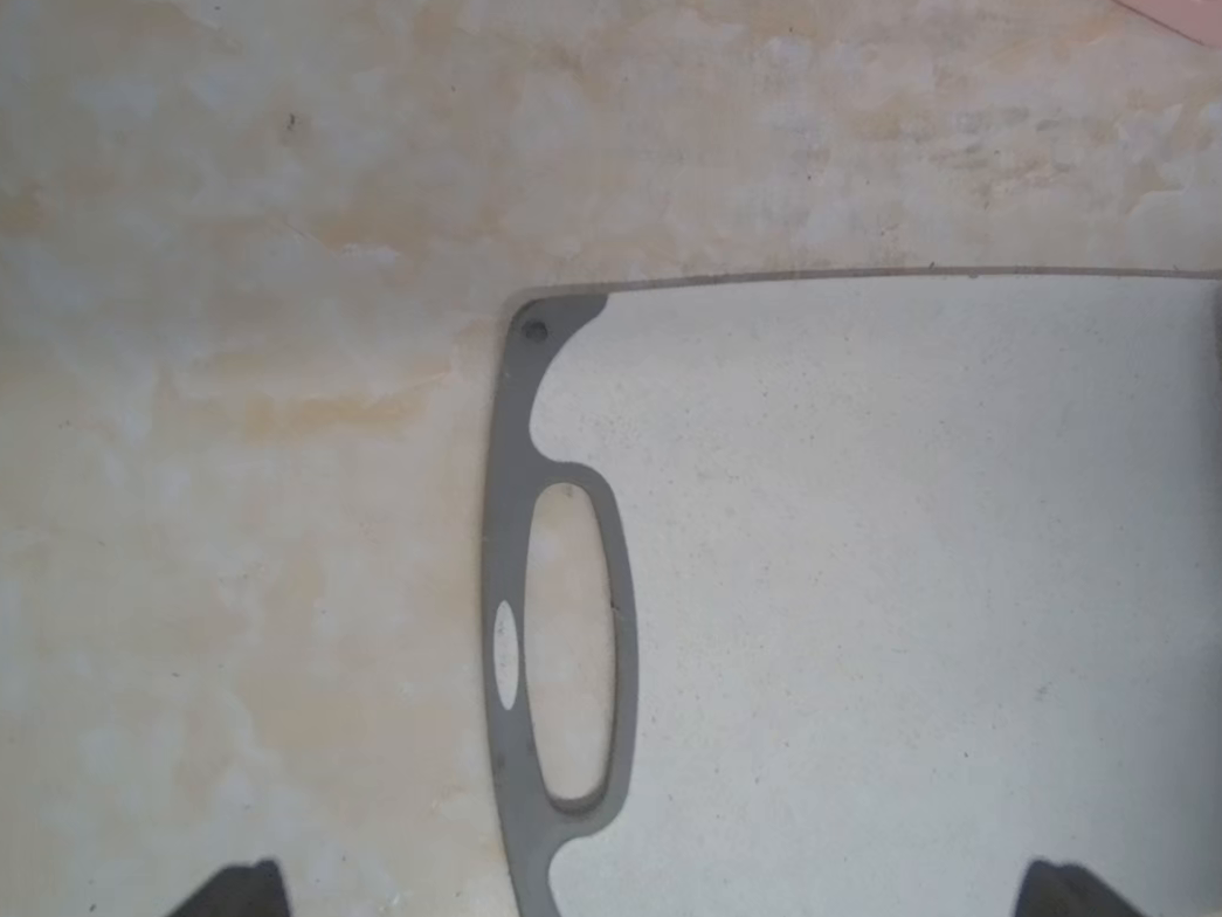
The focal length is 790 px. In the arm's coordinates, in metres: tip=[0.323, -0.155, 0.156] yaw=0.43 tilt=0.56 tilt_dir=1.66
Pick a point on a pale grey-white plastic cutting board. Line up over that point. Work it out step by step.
Pale grey-white plastic cutting board: at (875, 612)
Spot straight below the gripper: (519, 632)
Gap right in the image: about 0.113 m
Gap up in the image: about 0.001 m
Image right, in the arm's axes = (cos(yaw), sin(yaw)) = (cos(0.43), sin(0.43)) = (0.909, 0.417)
Image up, in the arm's axes = (-sin(yaw), cos(yaw)) = (-0.417, 0.909)
Move = gap right * image right + gap up * image up = 0.113 * (0.909, 0.417) + 0.001 * (-0.417, 0.909) = (0.102, 0.048) m
Target = tip + move = (0.323, -0.155) + (0.102, 0.048) = (0.425, -0.107) m
Length of the move = sqrt(0.102^2 + 0.048^2) = 0.113 m
Lined up before moving (within 0.02 m)? 0.113 >= 0.02, so no
